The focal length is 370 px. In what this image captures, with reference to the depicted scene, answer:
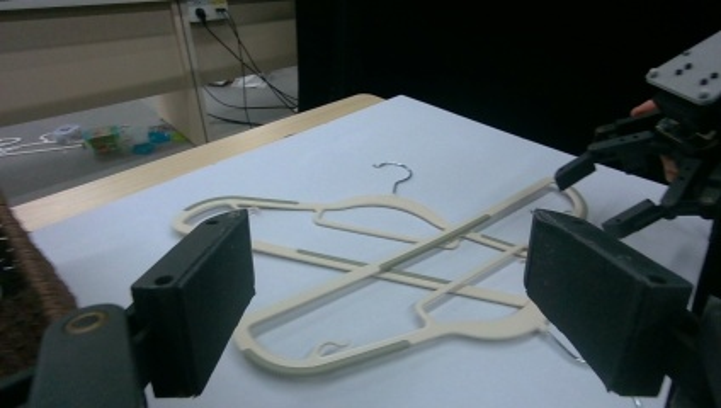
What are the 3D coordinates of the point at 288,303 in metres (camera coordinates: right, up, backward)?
(-0.061, -0.083, -0.309)

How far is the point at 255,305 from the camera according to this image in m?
0.307

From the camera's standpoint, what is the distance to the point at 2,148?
5.686ft

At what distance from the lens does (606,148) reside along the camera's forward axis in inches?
13.53

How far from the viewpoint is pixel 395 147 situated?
54.7cm

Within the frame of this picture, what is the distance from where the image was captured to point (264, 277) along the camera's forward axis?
1.086 ft

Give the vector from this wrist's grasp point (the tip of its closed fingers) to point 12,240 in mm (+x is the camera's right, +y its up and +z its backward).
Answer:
(-186, -11, -72)

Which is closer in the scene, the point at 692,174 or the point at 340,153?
the point at 692,174

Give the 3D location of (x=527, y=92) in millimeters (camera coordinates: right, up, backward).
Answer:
(466, 311, -1023)

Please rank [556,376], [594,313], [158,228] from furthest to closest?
[158,228], [556,376], [594,313]

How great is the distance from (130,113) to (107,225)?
2.060 metres

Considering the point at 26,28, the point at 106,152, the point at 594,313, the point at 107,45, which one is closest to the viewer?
the point at 594,313

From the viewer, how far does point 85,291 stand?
308 mm

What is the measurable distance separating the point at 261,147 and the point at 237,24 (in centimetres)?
129.6

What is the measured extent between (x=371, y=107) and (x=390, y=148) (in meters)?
0.153

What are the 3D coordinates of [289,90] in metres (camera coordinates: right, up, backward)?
(-0.374, 0.597, -1.943)

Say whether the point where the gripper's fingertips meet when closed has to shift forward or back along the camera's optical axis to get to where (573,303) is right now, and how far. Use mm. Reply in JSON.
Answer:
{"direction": "back", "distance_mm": 31}

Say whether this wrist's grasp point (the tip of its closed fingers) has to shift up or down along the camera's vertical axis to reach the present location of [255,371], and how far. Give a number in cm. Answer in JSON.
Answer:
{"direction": "down", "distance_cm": 11.1}

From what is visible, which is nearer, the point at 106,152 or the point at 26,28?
the point at 26,28

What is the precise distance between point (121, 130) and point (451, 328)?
208.4 centimetres

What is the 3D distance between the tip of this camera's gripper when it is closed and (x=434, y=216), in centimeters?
31.0

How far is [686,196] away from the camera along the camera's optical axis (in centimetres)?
28.7

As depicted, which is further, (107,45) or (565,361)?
(107,45)

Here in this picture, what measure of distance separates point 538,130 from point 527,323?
87.6 cm

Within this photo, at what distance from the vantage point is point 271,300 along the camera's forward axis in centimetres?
31.2

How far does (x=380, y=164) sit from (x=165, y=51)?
138.3 cm

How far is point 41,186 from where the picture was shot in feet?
4.969
